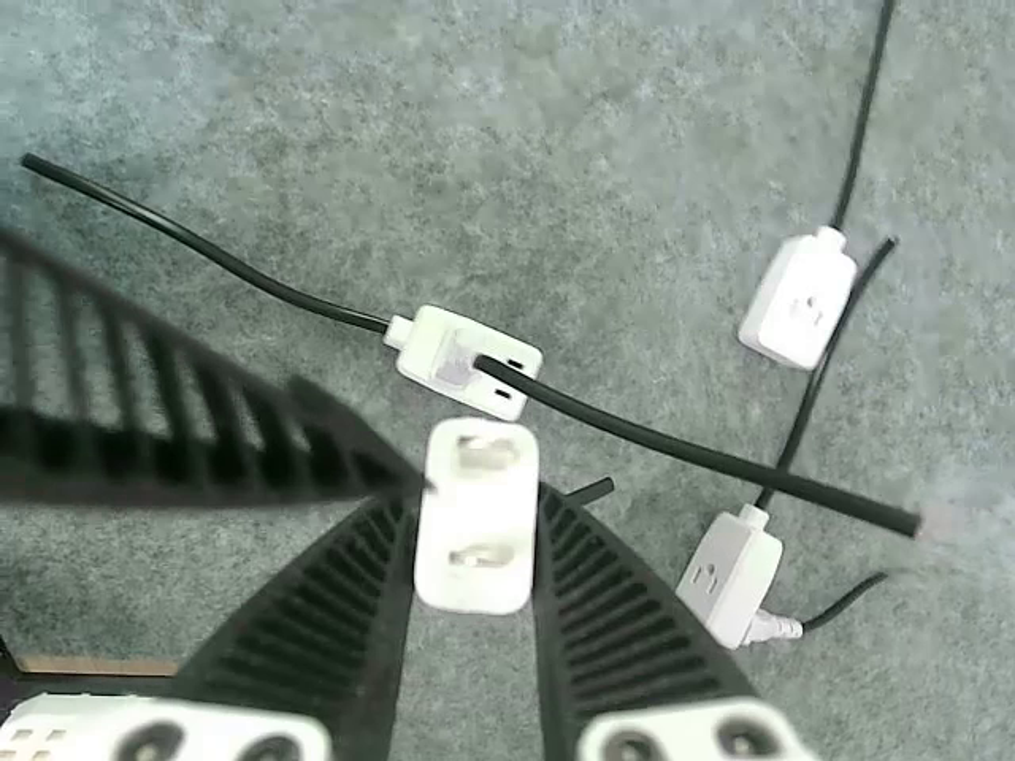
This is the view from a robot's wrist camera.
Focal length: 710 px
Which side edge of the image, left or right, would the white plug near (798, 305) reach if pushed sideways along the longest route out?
left
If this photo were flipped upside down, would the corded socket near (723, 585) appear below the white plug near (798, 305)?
no
